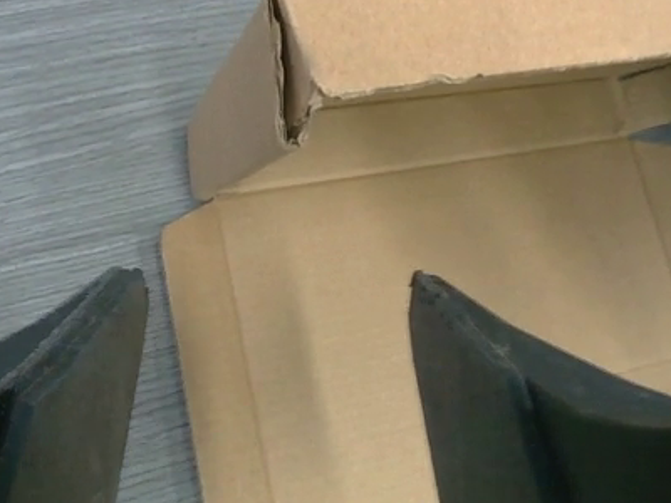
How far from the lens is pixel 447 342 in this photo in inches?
4.68

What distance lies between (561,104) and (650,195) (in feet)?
0.185

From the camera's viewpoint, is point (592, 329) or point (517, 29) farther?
point (592, 329)

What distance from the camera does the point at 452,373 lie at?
11.7 cm

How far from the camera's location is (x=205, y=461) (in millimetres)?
229

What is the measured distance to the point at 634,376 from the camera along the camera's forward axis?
0.922 ft

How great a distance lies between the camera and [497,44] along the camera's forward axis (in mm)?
130

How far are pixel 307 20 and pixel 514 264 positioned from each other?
7.13 inches

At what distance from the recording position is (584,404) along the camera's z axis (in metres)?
0.076

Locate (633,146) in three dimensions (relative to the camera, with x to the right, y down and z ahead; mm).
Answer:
(134, -48, 303)

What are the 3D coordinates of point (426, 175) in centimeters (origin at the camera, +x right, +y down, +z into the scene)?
(3.7, -3.2, 27.2)

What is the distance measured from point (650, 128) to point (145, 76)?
226 mm

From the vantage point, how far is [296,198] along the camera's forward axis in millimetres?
255

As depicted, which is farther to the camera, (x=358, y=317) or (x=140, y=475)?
(x=358, y=317)

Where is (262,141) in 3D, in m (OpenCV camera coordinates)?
(-0.016, -0.024, 0.144)

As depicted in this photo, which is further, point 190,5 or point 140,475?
point 190,5

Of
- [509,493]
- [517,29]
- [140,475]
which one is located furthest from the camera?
[140,475]

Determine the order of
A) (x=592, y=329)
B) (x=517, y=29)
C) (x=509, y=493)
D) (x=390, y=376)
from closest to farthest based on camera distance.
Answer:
(x=509, y=493)
(x=517, y=29)
(x=390, y=376)
(x=592, y=329)

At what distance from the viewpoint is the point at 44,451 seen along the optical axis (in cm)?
8.7

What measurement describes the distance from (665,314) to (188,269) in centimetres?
20.1

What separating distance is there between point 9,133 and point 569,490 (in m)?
0.223

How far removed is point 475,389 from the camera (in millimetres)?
104
